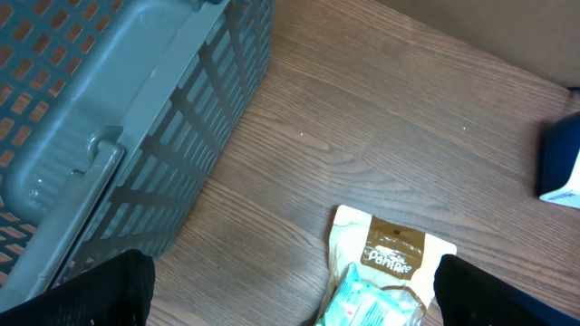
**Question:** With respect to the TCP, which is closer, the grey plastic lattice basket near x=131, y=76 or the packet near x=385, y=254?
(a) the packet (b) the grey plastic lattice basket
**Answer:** a

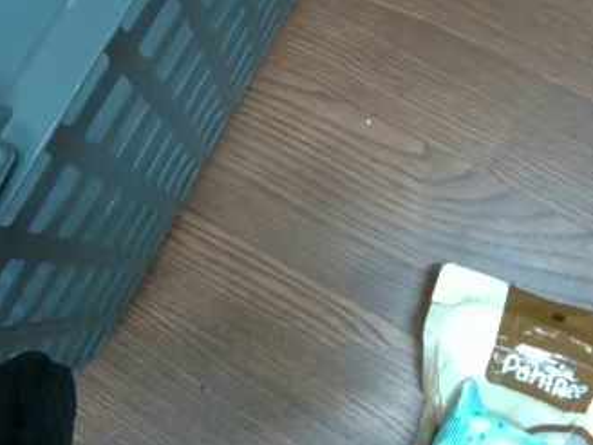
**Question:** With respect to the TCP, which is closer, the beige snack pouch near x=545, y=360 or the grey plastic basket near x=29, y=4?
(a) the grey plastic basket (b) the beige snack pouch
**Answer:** b

